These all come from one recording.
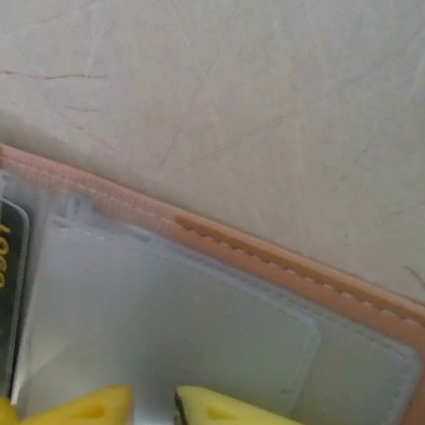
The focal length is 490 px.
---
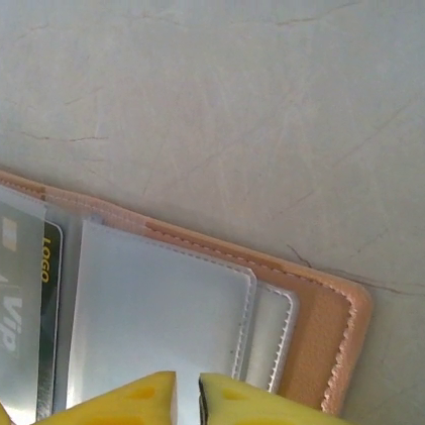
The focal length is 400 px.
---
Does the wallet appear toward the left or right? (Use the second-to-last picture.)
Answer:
left
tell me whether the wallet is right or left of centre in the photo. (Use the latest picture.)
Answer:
left
